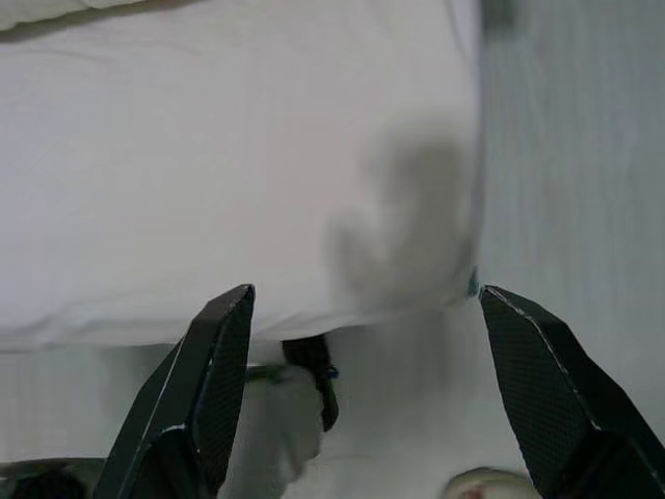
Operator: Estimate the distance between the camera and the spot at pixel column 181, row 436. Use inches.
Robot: Around 2.6 in.
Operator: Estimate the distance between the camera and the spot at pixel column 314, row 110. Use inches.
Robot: Around 12.7 in.
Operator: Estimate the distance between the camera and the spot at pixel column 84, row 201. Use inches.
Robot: Around 12.7 in.
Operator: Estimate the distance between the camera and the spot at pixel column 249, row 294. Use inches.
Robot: Around 4.4 in.
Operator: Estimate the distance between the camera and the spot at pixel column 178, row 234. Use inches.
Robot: Around 12.8 in.
